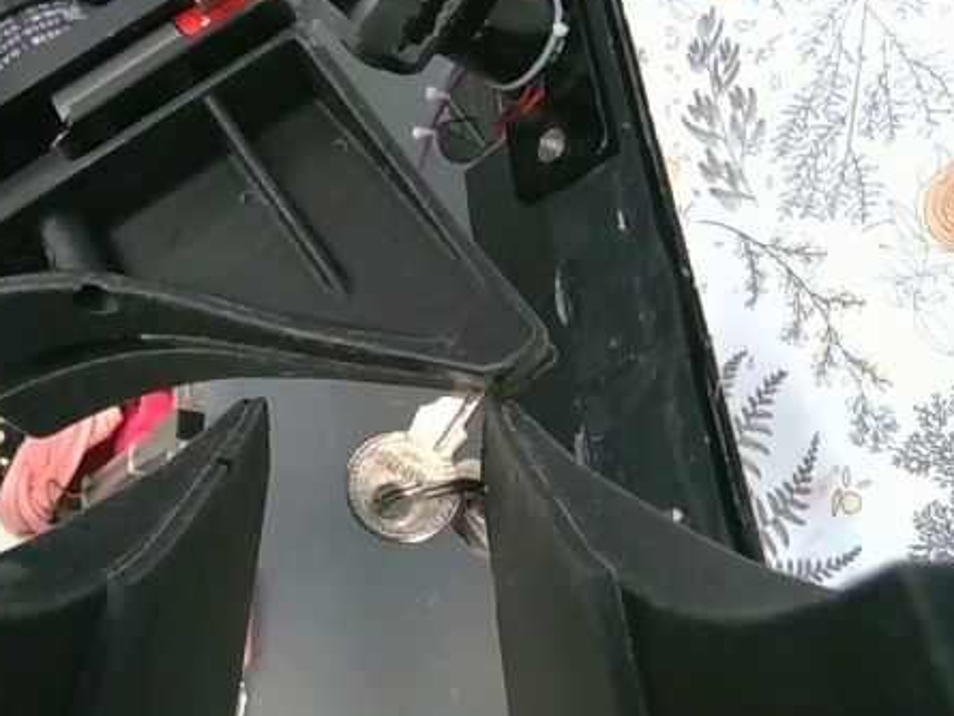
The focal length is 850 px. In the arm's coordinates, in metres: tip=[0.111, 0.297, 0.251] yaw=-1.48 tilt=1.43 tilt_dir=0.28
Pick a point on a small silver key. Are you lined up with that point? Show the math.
Small silver key: at (393, 466)
Where the gripper would land if lowered vertically: (947, 552)
Offset right in the picture ~ 0.005 m (measured parallel to the ground, though from here the point appears left of the landing spot)
Offset up in the picture ~ -0.011 m (measured parallel to the ground, though from here the point appears above the landing spot)
Picture right, in the arm's axes = (cos(yaw), sin(yaw)) = (cos(-1.48), sin(-1.48)) = (0.091, -0.996)
Picture up, in the arm's axes = (-sin(yaw), cos(yaw)) = (0.996, 0.091)
Move = offset right * picture right + offset up * picture up = 0.005 * (0.091, -0.996) + (-0.011) * (0.996, 0.091) = (-0.011, -0.006) m
New position = tip + move = (0.111, 0.297) + (-0.011, -0.006) = (0.100, 0.291) m
Length of the move = sqrt((-0.011)**2 + (-0.006)**2) = 0.013 m
Lined up (within 0.02 m)? 0.013 < 0.02, so yes
